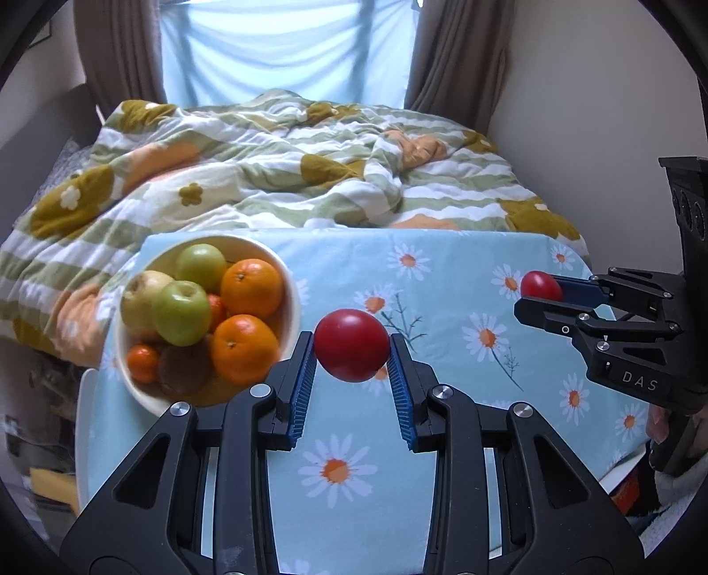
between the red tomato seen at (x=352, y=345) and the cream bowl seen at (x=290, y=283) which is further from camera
the cream bowl
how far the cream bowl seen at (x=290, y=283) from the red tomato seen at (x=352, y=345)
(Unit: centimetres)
15.5 cm
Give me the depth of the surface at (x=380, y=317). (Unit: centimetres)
27.7 cm
